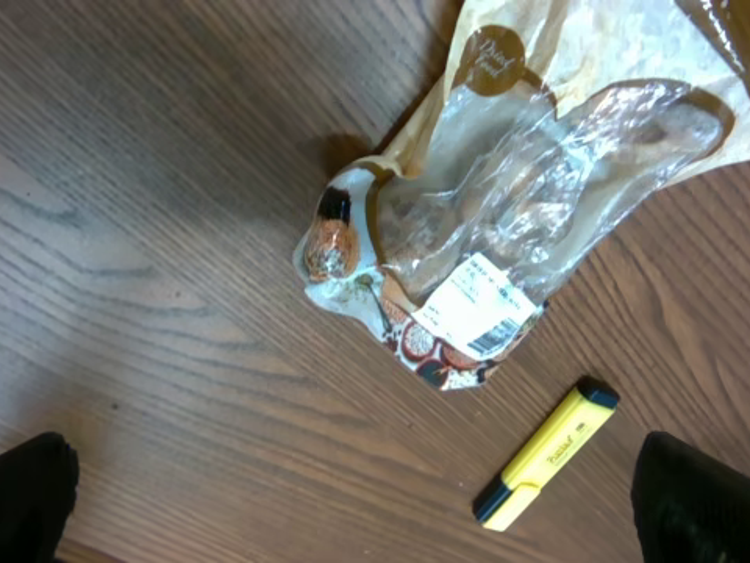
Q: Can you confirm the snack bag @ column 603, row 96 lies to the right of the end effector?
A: Yes.
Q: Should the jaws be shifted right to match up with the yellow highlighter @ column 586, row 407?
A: Yes.
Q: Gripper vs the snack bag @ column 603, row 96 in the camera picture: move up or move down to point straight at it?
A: up
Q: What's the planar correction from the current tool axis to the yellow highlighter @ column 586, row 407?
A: 0.133 m to the right, 0.110 m down.
